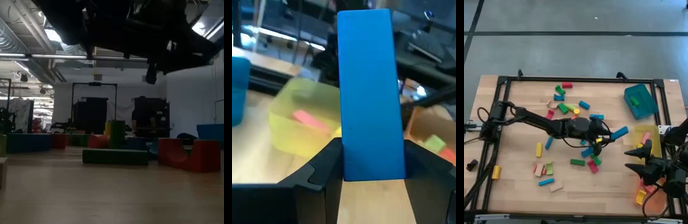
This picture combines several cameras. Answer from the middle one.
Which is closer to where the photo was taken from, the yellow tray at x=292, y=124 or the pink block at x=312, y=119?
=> It looks like the yellow tray is nearer.
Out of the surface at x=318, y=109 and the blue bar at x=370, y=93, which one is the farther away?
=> The surface at x=318, y=109, I'd say.
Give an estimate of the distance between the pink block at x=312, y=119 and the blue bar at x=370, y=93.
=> Estimated: 26.6 cm.
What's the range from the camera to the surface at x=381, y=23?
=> It's roughly 10.6 cm from the lens.
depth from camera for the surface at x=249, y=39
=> I'd estimate 227.7 cm.
